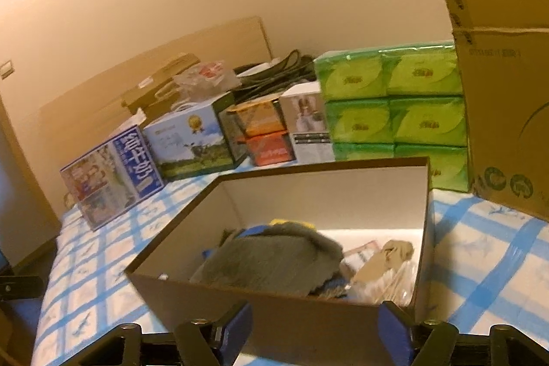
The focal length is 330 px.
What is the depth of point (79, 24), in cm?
110.3
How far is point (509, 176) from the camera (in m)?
0.414
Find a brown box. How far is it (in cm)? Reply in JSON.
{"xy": [350, 202], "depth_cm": 46.9}
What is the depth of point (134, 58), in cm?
130.8
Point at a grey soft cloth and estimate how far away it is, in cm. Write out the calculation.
Location: (290, 259)
Edges: (217, 249), (339, 264)
Span in pixels = sqrt((339 - 217)**2 + (264 - 249)**2) = 123 px
Real span ~ 14.8 cm
Distance = focal length * real span / span in pixels = 330 * 14.8 / 123 = 39.7 cm
